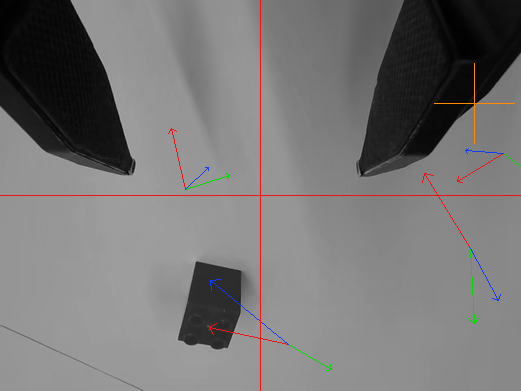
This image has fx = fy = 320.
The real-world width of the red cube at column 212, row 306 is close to 1.2 inches.
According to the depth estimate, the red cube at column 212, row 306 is 7.2 inches from the camera.
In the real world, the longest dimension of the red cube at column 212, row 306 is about 1.9 inches.
